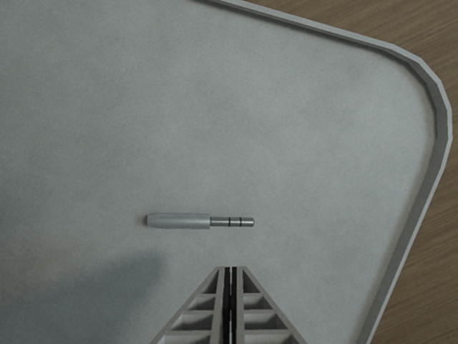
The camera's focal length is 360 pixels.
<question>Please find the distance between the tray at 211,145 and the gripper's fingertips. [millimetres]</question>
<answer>99</answer>
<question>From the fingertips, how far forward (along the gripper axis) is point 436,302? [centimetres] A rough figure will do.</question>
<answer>13</answer>
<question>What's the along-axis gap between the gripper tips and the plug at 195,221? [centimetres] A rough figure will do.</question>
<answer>8</answer>
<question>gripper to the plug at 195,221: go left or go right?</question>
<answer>left</answer>
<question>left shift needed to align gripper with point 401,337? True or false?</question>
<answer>False</answer>
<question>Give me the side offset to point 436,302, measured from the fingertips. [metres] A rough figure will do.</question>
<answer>right 0.16</answer>
